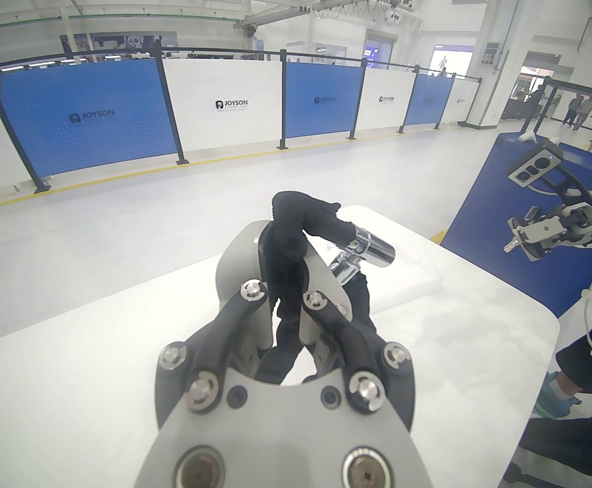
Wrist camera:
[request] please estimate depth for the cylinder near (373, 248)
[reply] 5.6 inches
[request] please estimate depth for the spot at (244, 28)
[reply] 168.7 inches
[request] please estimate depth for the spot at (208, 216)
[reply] 75.8 inches
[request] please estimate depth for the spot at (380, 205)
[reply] 85.4 inches
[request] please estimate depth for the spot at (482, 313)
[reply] 17.0 inches
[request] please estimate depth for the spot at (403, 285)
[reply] 18.1 inches
